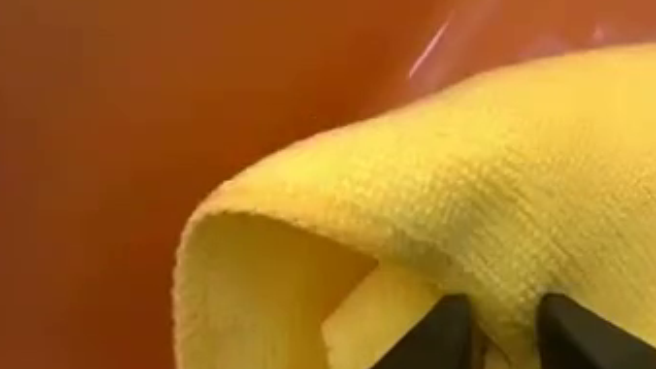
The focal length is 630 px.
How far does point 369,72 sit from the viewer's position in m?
0.185

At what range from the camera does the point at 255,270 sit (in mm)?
124

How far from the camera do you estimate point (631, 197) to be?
0.112 m

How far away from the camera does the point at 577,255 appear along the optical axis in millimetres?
108

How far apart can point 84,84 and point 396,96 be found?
87mm

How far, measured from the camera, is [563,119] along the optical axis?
0.378ft

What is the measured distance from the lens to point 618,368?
7.0 cm

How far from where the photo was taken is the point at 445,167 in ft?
0.349

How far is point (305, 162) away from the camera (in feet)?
0.373

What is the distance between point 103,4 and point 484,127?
0.077 meters

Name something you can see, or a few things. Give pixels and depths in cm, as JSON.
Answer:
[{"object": "yellow towel", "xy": [655, 239], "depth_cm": 11.3}]

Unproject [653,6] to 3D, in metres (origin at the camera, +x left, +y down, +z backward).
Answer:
(-0.095, -0.053, -0.173)

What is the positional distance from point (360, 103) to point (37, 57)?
8.5 cm

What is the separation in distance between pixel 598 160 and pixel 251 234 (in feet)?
0.218

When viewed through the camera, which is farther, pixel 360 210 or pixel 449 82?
pixel 449 82

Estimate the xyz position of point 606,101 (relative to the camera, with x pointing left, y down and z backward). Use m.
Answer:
(-0.056, -0.017, -0.121)

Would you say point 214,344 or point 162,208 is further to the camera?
point 162,208

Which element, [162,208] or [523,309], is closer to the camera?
[523,309]
